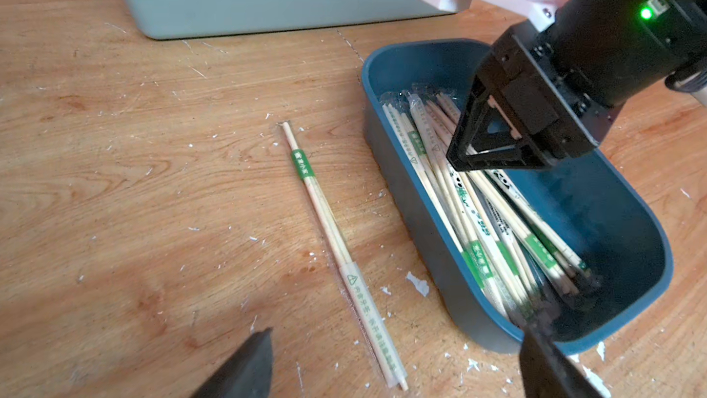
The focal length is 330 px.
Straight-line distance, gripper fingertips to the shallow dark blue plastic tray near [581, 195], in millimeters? Approx. 246 millimeters
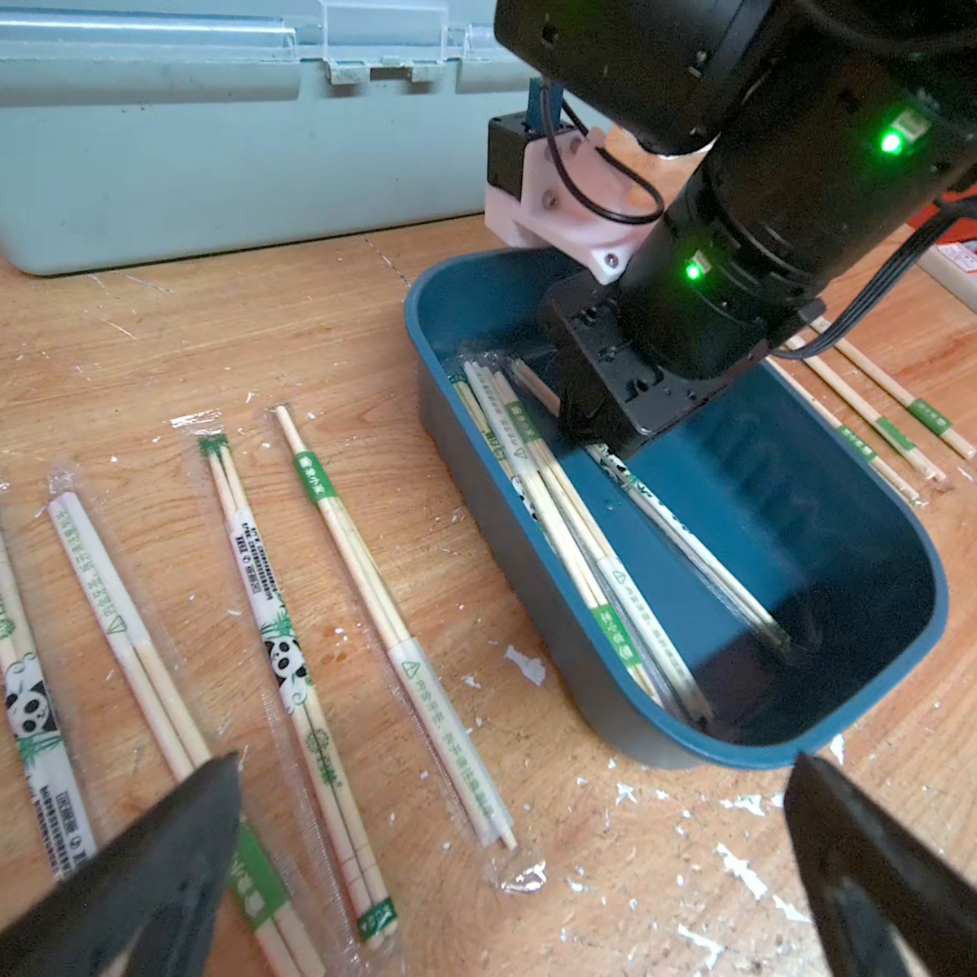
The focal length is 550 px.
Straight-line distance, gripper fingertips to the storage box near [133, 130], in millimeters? Approx. 315 millimeters
